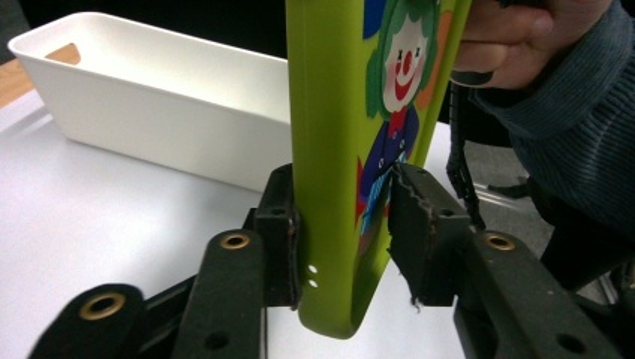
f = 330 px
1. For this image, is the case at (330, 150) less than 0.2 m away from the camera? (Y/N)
Y.
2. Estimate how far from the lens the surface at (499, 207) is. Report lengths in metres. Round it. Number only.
1.29
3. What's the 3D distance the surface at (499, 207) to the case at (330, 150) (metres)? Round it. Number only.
1.42
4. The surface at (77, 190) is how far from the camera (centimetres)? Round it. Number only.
28
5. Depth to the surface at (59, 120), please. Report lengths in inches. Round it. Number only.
12
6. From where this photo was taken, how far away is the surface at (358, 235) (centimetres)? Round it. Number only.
9
